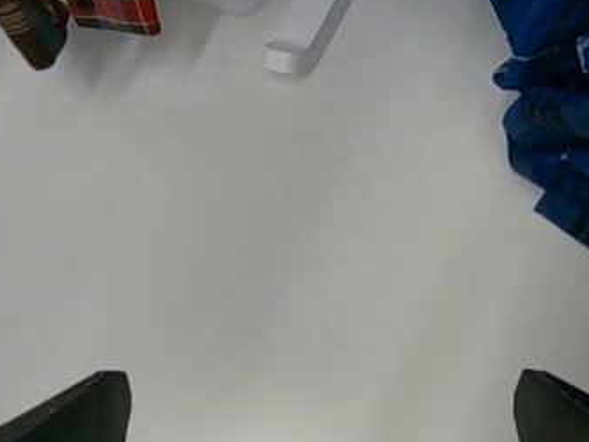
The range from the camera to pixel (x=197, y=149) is 52 cm.
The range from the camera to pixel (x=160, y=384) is 46 cm.
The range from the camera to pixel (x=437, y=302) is 42 cm.
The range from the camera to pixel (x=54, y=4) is 50 cm.
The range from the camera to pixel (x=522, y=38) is 33 cm.
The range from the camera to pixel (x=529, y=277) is 41 cm.
